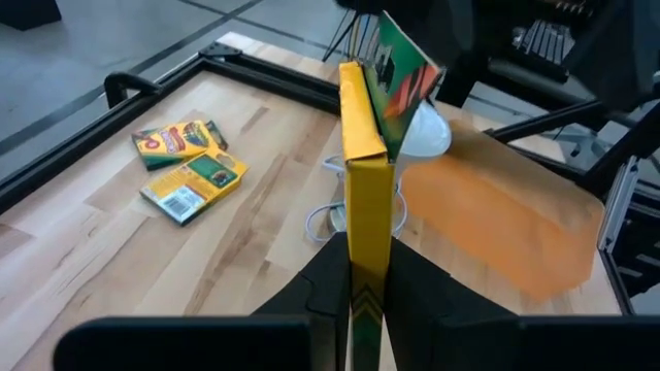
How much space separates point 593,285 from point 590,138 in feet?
7.208

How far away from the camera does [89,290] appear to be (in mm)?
316

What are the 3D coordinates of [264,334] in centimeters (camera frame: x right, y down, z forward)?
(-0.7, 1.6, 3.5)

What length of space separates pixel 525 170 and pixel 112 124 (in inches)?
24.24

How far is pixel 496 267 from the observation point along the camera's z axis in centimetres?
43.7

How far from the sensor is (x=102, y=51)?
2.061 meters

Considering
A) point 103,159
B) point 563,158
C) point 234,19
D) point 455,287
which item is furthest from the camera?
point 234,19

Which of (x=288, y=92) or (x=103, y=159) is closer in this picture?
(x=103, y=159)

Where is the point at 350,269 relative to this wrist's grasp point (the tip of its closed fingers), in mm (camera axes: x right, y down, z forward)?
(-6, 1, -25)

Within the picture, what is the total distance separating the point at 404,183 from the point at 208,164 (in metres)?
0.281

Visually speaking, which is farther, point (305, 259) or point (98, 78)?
point (98, 78)

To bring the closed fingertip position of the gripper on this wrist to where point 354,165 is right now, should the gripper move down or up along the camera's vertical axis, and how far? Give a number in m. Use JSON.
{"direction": "up", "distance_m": 0.024}

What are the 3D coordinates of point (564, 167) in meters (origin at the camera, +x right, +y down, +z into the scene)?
(0.418, -0.038, 0.598)

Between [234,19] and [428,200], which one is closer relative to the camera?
[428,200]

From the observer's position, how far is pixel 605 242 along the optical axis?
49.2 centimetres

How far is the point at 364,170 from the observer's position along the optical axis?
0.072 m

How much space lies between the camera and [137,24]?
236.7cm

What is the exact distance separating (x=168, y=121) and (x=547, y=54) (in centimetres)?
82.7

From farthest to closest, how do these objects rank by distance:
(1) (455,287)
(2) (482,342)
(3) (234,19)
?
(3) (234,19) → (1) (455,287) → (2) (482,342)

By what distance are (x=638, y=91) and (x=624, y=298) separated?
46.4 cm

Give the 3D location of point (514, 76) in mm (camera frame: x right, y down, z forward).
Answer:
(411, -254, 752)

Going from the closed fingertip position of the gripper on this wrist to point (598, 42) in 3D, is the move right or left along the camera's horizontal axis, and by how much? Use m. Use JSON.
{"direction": "right", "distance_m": 0.111}

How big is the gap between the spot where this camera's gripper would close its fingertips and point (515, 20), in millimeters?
164

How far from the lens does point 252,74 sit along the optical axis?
2.016 ft

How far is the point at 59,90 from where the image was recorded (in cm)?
174.1

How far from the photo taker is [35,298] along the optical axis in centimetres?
30.2
